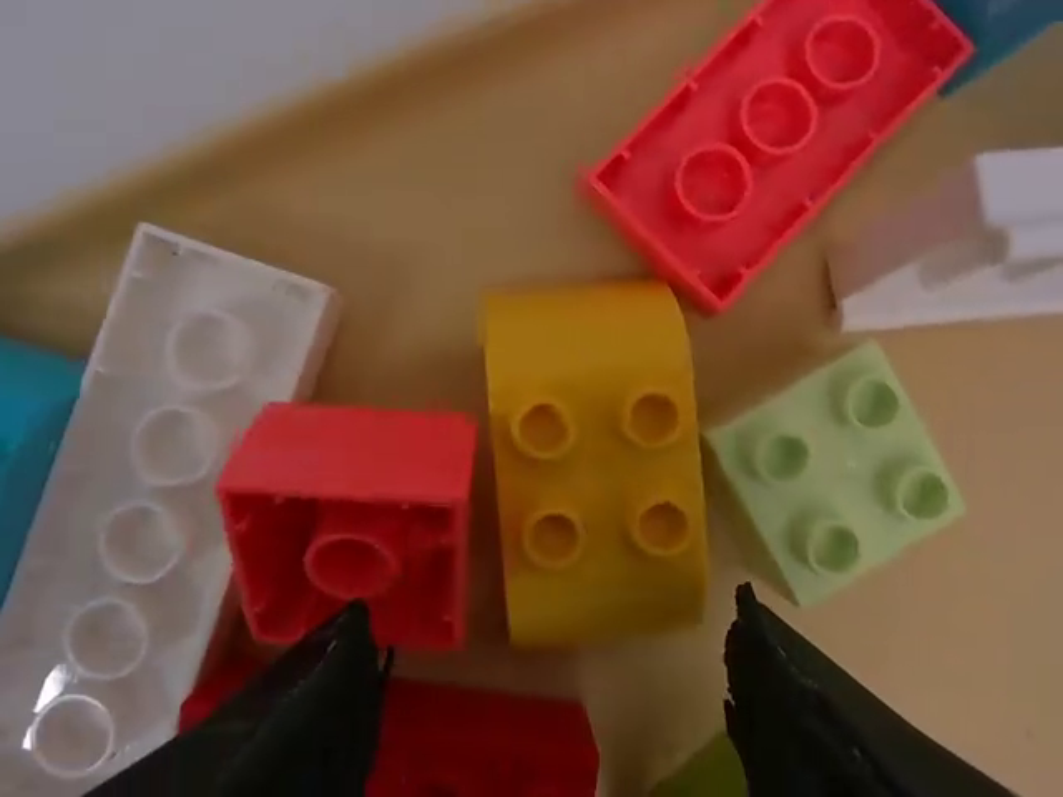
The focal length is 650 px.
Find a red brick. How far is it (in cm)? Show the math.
Location: (779, 125)
Opposite edges: (710, 53), (842, 183)
Apparent span = √((842 - 710)² + (183 - 53)²) = 185 px
Physical span ≈ 3.1 cm
Depth = focal length · physical span / apparent span = 650 · 3.1 / 185 = 10.9 cm
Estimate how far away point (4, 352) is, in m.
0.105
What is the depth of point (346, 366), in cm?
11.8
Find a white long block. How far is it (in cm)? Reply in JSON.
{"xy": [175, 445], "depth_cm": 10.3}
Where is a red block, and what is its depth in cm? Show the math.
Location: (351, 523)
Opposite edges: (224, 520), (468, 533)
Apparent span = √((468 - 224)² + (533 - 520)²) = 244 px
Physical span ≈ 3.2 cm
Depth = focal length · physical span / apparent span = 650 · 3.2 / 244 = 8.5 cm
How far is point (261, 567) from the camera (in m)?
0.091
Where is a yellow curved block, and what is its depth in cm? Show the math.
Location: (598, 467)
Opposite edges: (580, 286), (614, 640)
Apparent span = √((614 - 580)² + (640 - 286)²) = 356 px
Physical span ≈ 5.7 cm
Depth = focal length · physical span / apparent span = 650 · 5.7 / 356 = 10.4 cm
